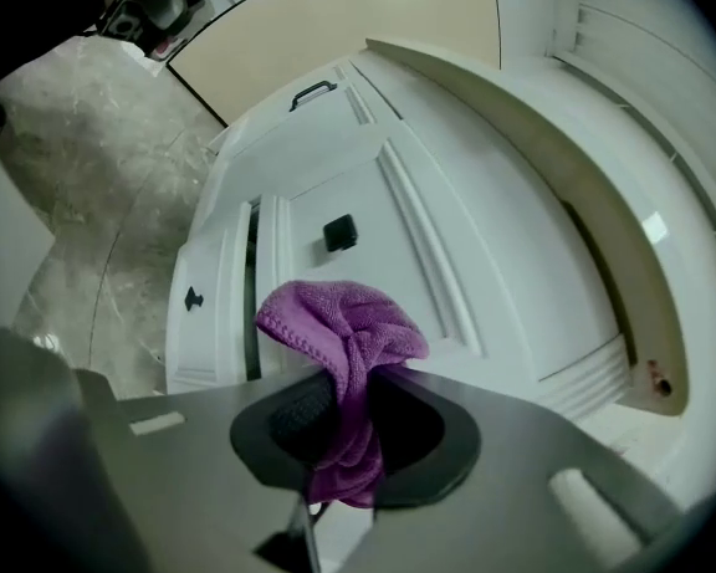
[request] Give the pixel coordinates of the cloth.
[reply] (348, 343)
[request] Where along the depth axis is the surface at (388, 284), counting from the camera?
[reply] The surface at (388, 284) sits about 5.5 inches away.
